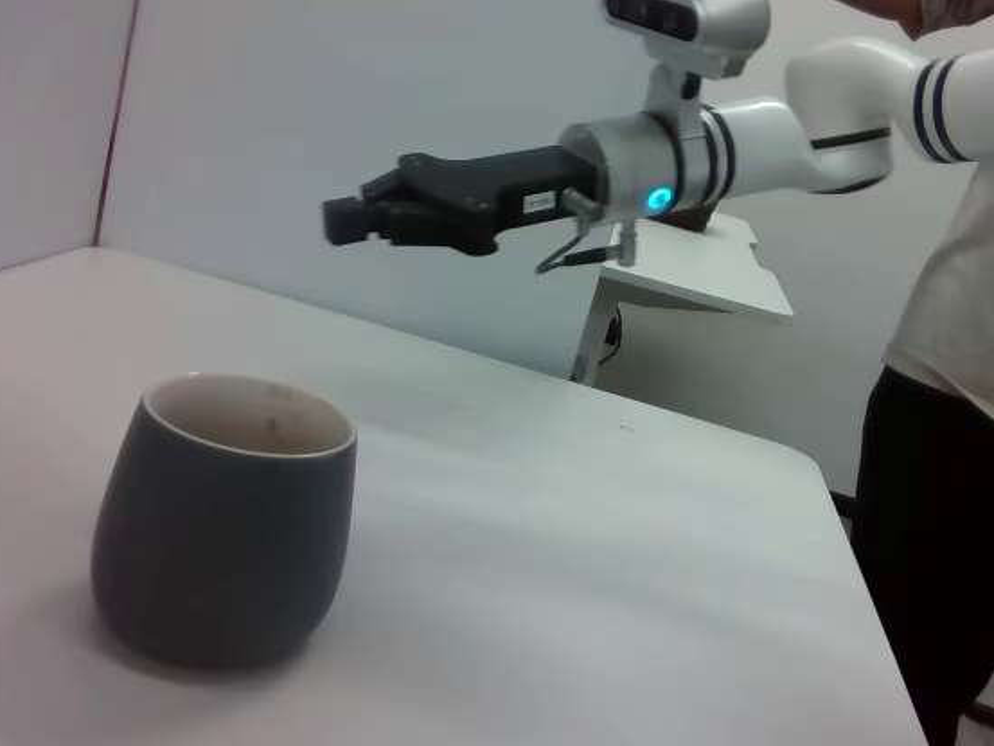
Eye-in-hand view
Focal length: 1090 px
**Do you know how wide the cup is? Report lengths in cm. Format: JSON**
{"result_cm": 8.9}

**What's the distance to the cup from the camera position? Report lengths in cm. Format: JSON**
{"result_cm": 38.0}

